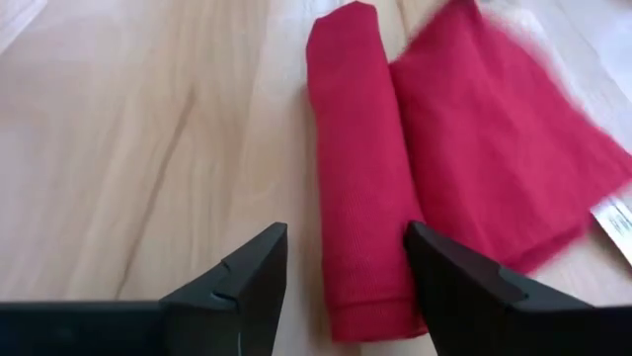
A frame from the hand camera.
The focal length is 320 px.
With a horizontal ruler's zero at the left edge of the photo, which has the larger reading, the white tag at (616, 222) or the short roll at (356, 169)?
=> the white tag
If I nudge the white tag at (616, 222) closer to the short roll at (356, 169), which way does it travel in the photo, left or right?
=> left
